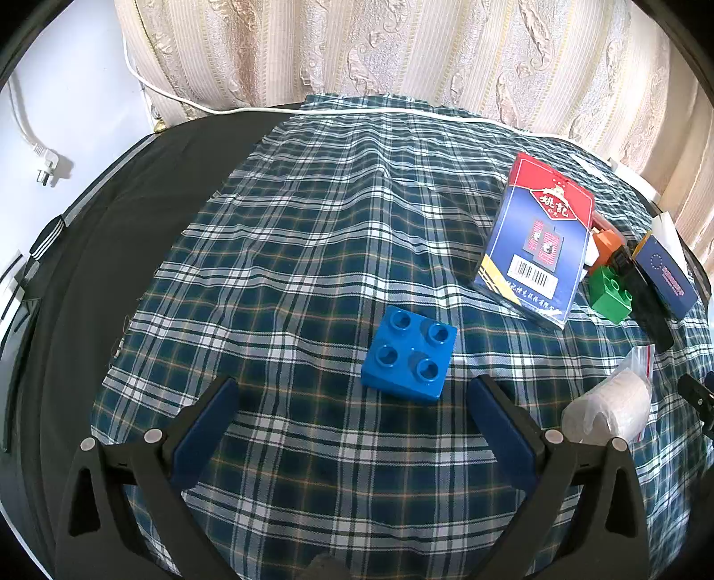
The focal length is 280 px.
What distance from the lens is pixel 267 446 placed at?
0.095 m

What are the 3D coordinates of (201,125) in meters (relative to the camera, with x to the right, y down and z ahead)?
(-0.260, -0.297, 0.348)

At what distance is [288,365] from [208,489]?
68 millimetres

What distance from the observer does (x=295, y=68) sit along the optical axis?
325 millimetres

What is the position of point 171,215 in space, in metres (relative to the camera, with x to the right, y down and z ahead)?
(-0.151, -0.069, 0.185)

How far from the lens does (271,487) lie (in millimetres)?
85

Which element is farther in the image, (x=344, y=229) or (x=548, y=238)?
(x=344, y=229)

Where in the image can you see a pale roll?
(614, 404)

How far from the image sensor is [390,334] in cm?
10.4

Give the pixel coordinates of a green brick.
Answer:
[610, 292]

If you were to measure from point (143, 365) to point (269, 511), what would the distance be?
0.097 m

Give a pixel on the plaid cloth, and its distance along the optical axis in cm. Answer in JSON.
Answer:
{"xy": [313, 250], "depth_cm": 15.8}

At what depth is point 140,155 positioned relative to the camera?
1.011 ft

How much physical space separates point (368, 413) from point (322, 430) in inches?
0.77

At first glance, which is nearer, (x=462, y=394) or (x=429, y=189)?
(x=462, y=394)

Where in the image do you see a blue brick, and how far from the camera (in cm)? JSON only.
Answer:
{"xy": [409, 355], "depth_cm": 10.0}

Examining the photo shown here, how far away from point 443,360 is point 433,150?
0.244 metres

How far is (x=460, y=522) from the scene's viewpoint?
0.074 m

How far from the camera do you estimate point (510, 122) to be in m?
0.362

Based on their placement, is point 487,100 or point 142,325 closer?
point 142,325

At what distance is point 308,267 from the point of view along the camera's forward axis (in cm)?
14.9
